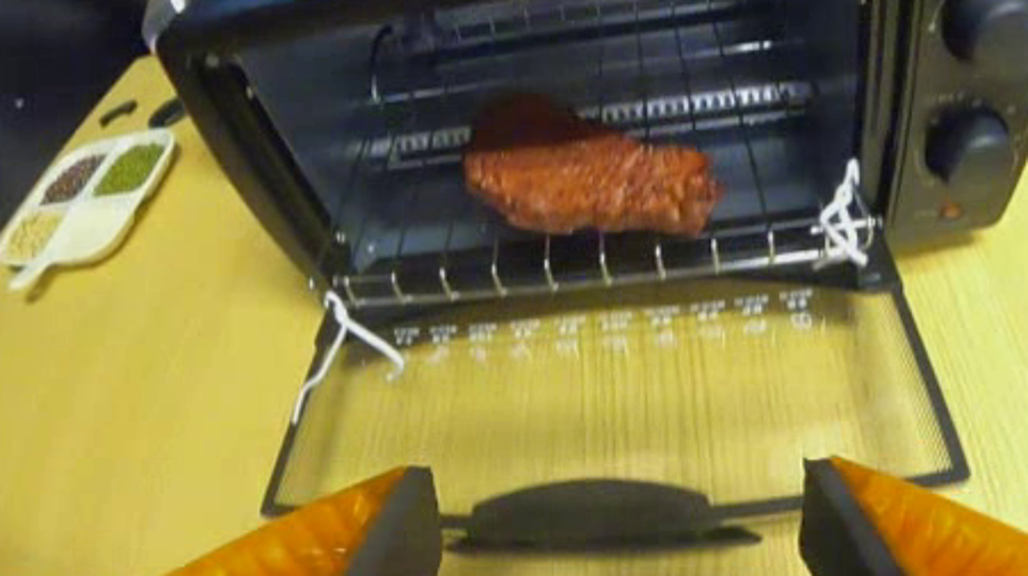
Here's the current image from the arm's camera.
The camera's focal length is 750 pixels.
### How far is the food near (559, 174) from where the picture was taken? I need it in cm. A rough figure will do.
28 cm.

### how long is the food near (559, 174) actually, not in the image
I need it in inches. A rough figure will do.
4 in.

